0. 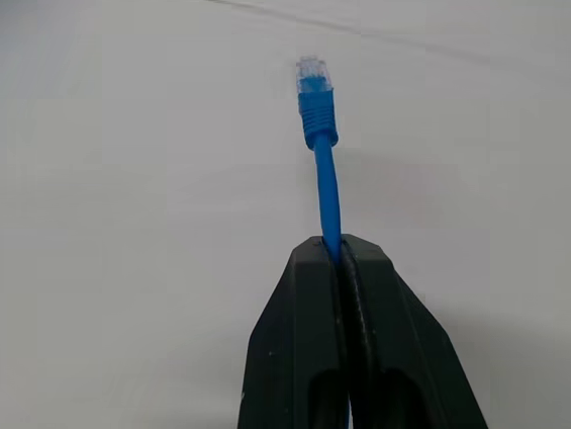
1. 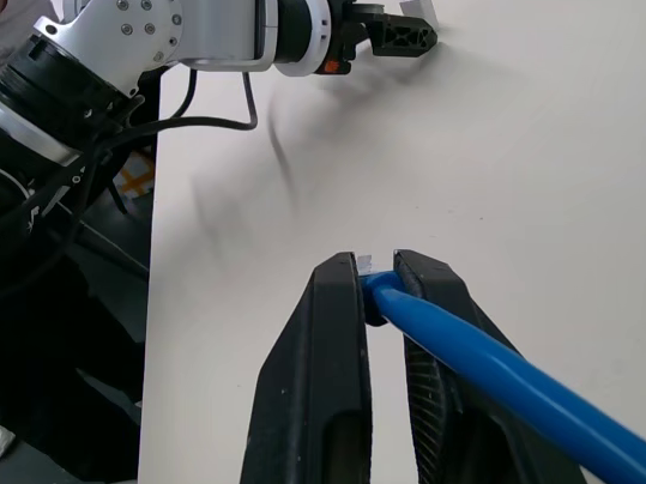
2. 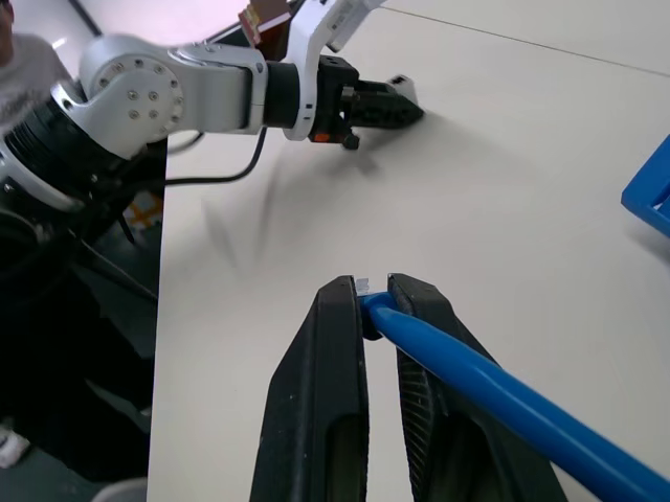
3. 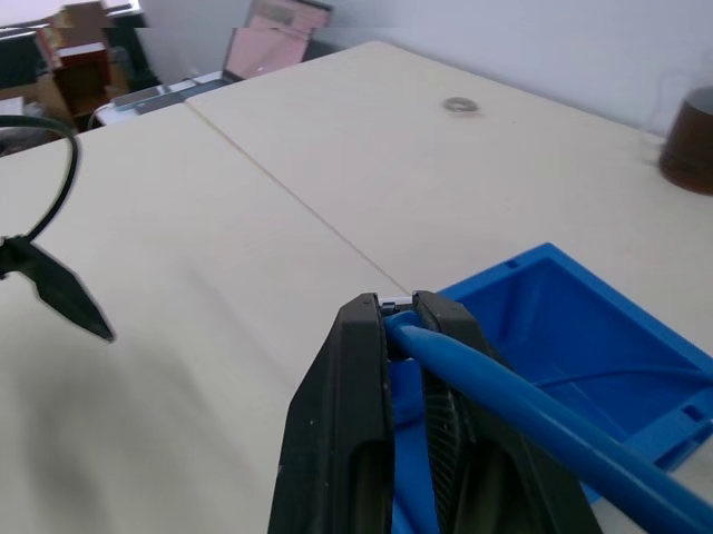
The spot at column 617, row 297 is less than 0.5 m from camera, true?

Yes

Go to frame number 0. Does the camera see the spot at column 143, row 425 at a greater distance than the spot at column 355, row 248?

Yes

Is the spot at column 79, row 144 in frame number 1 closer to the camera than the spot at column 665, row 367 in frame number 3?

No

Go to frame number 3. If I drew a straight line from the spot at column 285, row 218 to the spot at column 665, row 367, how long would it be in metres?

Roughly 0.324 m

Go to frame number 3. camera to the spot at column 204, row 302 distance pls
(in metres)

Roughly 0.356 m

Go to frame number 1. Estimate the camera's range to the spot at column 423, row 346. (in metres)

Roughly 0.067 m

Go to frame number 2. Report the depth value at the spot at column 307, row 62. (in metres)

Roughly 0.283 m

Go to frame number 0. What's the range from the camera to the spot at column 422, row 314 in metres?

Roughly 0.068 m

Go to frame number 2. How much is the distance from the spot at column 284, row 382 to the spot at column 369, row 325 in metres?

Roughly 0.024 m

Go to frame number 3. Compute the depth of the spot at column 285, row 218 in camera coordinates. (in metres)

Roughly 0.429 m

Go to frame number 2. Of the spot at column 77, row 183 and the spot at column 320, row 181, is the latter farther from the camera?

Yes

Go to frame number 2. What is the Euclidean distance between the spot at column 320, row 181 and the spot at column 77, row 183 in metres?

Roughly 0.171 m

